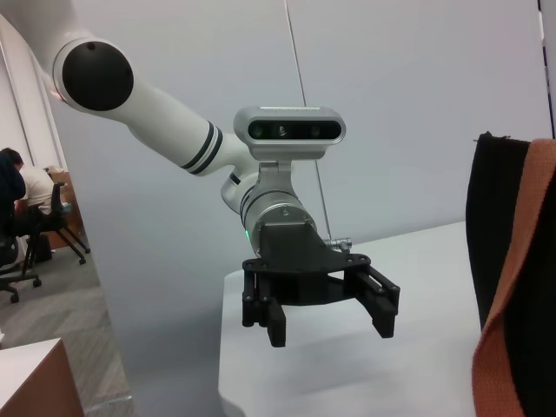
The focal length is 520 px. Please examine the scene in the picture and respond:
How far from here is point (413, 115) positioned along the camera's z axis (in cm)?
87.4

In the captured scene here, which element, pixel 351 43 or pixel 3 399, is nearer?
pixel 351 43

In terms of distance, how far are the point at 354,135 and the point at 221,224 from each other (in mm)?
266

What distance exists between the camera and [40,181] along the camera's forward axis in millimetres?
4565

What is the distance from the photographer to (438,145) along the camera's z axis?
0.886 meters

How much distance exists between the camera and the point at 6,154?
4.234m

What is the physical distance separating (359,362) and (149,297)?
49.1 cm

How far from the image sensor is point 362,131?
87.1 cm

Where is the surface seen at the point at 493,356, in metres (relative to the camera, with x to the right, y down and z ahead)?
(0.113, 0.080, 0.288)

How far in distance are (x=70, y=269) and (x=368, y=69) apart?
394.9 cm

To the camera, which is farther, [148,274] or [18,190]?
[18,190]

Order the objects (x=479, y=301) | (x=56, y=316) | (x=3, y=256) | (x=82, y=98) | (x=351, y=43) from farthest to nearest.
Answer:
1. (x=3, y=256)
2. (x=56, y=316)
3. (x=351, y=43)
4. (x=82, y=98)
5. (x=479, y=301)

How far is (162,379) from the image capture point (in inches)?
36.37

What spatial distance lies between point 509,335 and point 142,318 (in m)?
0.728

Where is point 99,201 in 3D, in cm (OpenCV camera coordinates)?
(-30.0, -1.3, 86.1)

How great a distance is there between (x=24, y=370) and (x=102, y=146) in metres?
0.592

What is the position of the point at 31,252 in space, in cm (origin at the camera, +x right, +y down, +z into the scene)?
(-214.1, 36.2, 451.1)

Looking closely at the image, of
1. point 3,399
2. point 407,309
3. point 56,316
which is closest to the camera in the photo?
point 407,309

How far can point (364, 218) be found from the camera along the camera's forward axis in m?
0.900

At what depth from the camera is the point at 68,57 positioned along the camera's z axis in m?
0.467

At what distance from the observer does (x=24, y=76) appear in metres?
5.020

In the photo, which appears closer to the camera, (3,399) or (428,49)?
(428,49)

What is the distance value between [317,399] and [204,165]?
0.284 meters
